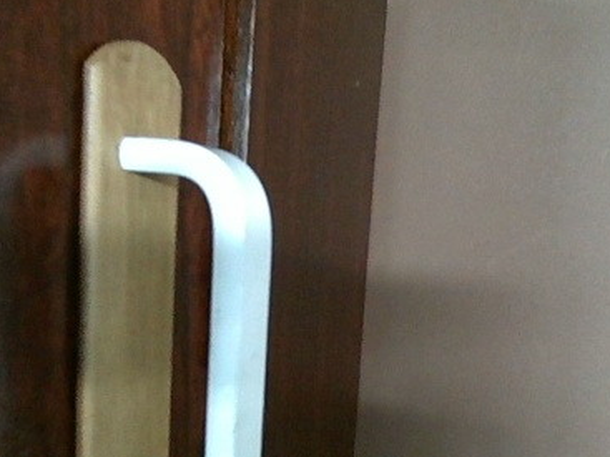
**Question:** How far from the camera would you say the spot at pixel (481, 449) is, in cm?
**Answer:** Approximately 26.4 centimetres.

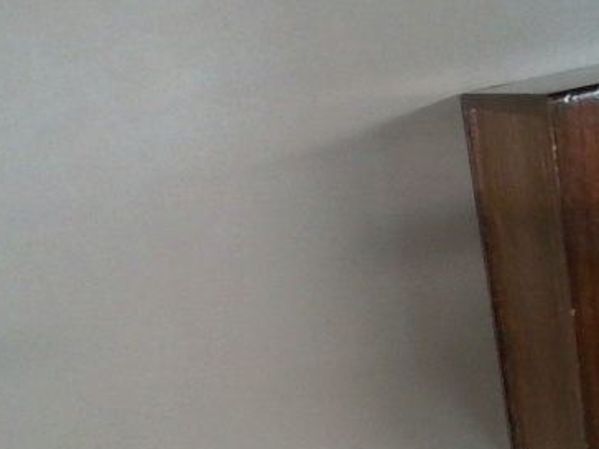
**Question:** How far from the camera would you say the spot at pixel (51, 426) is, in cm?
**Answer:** Approximately 59.2 centimetres.

